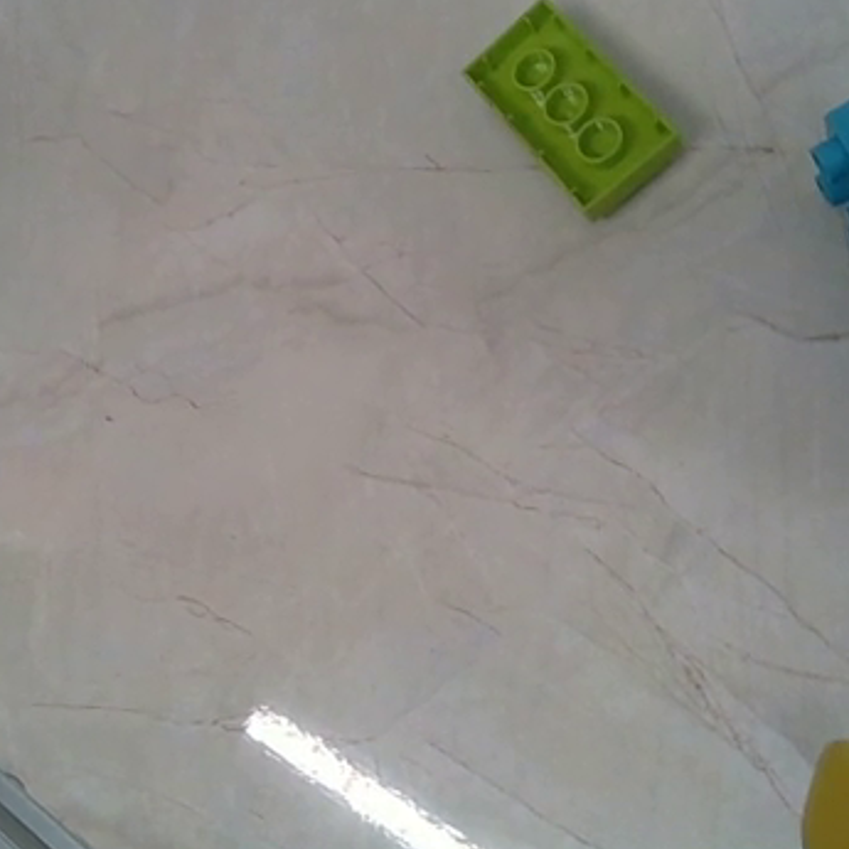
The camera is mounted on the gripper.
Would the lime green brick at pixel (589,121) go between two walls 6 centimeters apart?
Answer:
yes
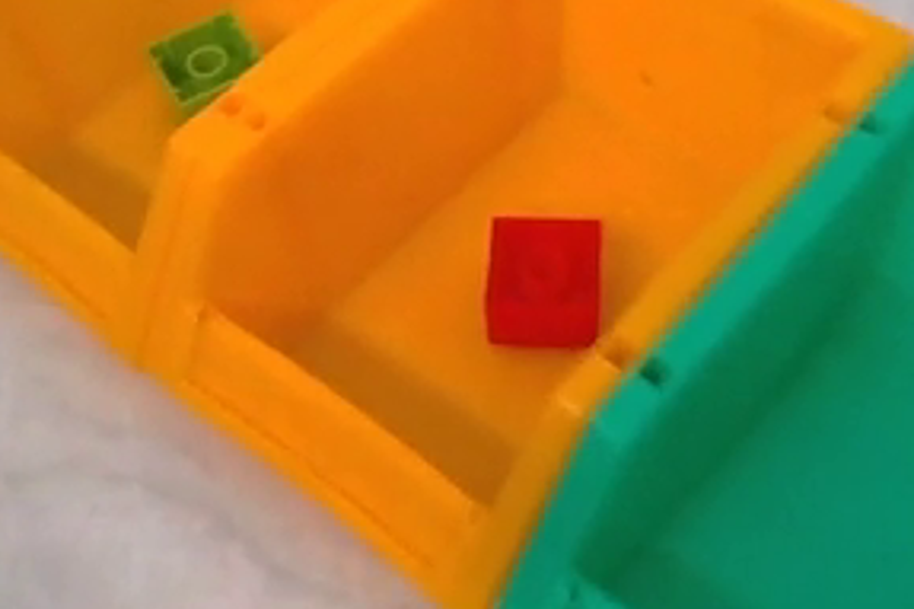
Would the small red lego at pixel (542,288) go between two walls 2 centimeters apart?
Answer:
no
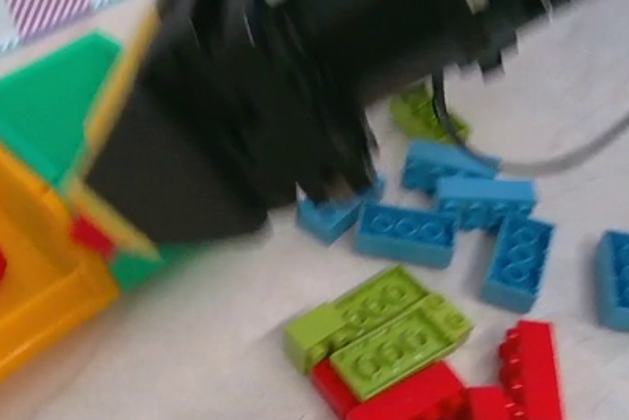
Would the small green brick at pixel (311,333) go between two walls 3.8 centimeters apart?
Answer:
yes
